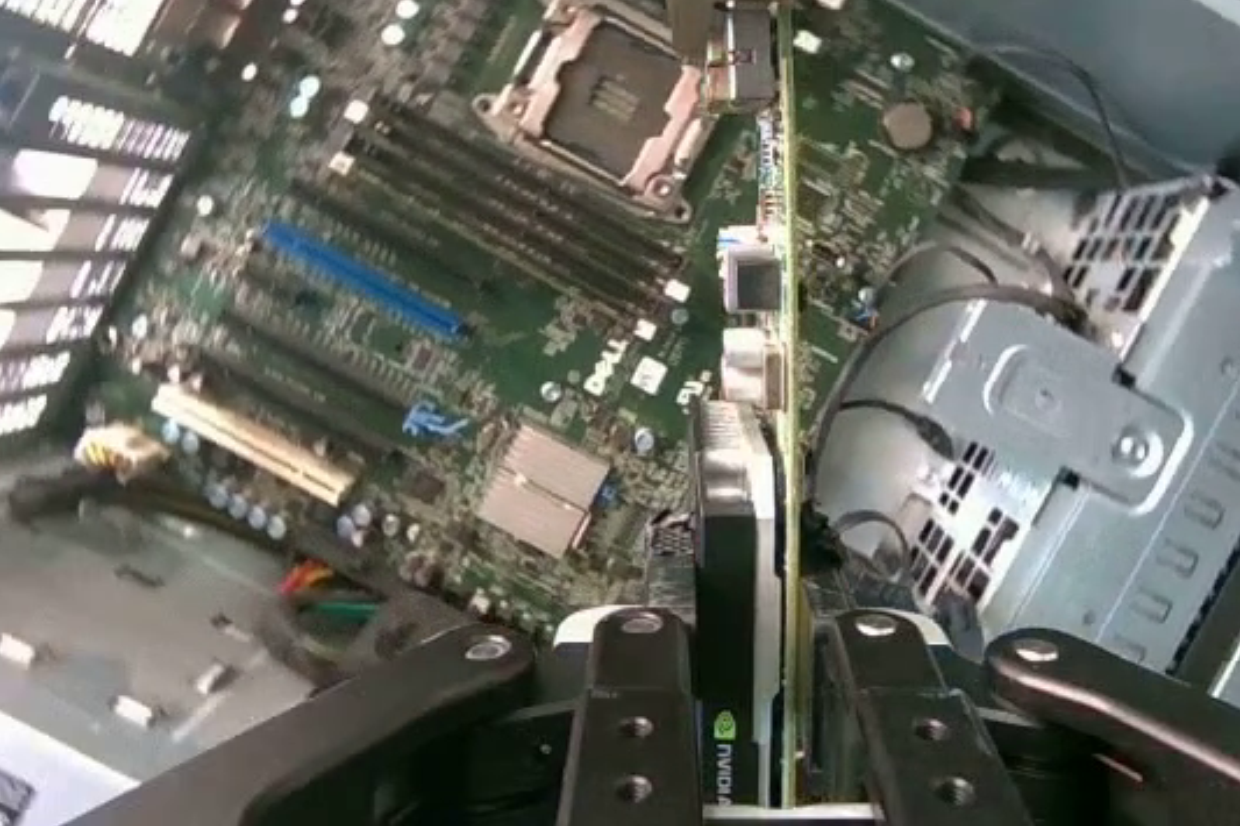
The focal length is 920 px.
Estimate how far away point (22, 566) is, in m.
0.302
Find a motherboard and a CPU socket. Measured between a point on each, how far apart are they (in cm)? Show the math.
Motherboard: at (417, 329), depth: about 38.7 cm
CPU socket: at (599, 101), depth: about 38.5 cm
Gap in the image plane: about 12.3 cm
Depth gap = 38.7 - 38.5 = 0.2 cm
Total distance = sqrt(gap in the image plane^2 + depth gap^2) = sqrt(12.3^2 + 0.2^2) = 12.3 cm
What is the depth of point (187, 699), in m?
0.283
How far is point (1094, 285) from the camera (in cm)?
36.8
